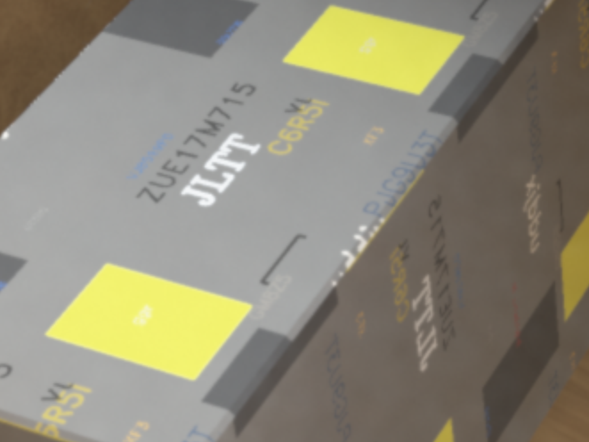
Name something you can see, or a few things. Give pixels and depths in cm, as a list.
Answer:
- box [267, 280]: 31.8 cm

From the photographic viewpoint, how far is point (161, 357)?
12.19 inches

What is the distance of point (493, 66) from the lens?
34.8 cm

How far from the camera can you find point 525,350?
38.5 centimetres

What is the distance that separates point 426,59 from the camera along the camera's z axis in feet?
1.152

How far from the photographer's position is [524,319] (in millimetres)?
382

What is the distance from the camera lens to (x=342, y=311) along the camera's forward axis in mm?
321
